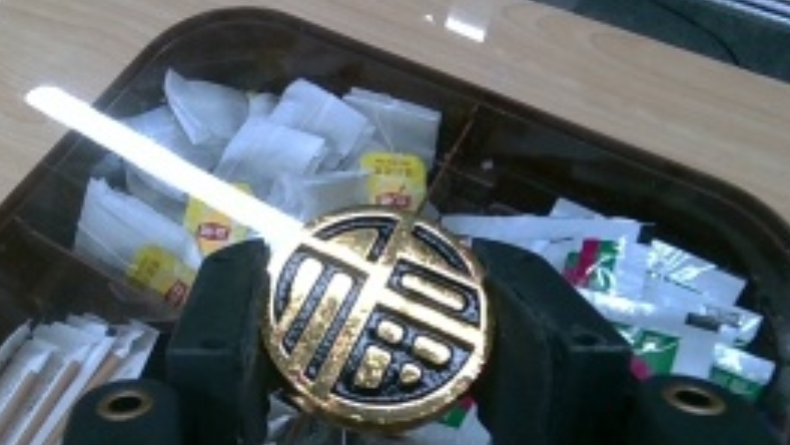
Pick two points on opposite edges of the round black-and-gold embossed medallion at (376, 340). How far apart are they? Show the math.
Actual size ≈ 3.1 cm
Edge pixels: (376, 208), (376, 428)
Size in pixels = 428 - 208 = 220 px
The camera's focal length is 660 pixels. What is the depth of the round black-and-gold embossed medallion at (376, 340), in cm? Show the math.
Depth = focal length × actual size / size in pixels = 660 × 3.1 / 220 = 9.3 cm
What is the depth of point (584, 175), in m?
0.24
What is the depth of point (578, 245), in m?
0.23
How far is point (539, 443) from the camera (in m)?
0.08
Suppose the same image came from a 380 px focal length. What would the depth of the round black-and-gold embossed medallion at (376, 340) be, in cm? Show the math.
Depth = focal length × actual size / size in pixels = 380 × 3.1 / 220 = 5.4 cm
